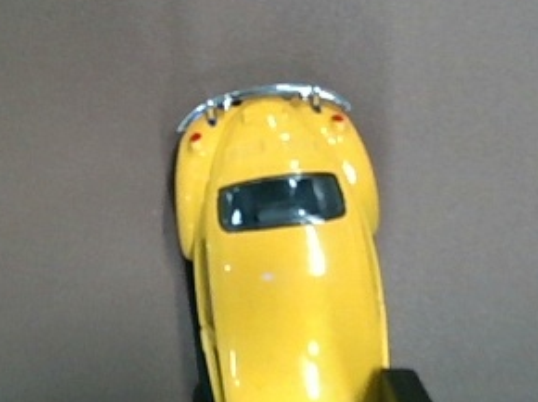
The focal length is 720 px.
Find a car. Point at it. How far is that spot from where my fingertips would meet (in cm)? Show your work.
Where the fingertips would meet: pixel (174, 384), depth ≈ 16.4 cm
Car: pixel (277, 186), depth ≈ 15.2 cm
Ahead = object depth - fingertip depth = 15.2 - 16.4 = -1.2 cm
Right of the fingertips ≈ 2.3 cm
Down from the fingertips ≈ -4.6 cm
Total distance = √(ahead² + right² + down²) = √((-1.2)² + 2.3² + (-4.6)²) = 5.3 cm
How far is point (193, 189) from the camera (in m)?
0.158
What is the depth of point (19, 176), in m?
0.173
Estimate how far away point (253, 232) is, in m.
0.150
